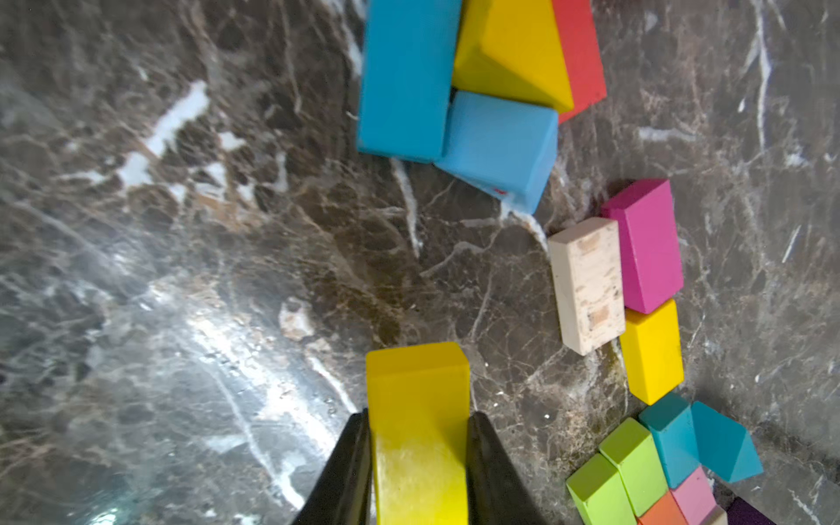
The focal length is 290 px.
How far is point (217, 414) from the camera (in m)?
0.12
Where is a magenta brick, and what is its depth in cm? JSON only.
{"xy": [640, 206], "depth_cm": 13.9}
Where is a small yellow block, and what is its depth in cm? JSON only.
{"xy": [652, 352], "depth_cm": 16.7}
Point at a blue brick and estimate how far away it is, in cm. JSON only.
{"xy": [412, 29], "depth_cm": 9.3}
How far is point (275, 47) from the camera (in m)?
0.10
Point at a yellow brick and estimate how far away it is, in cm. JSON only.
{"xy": [509, 55], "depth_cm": 9.0}
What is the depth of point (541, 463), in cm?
18.1
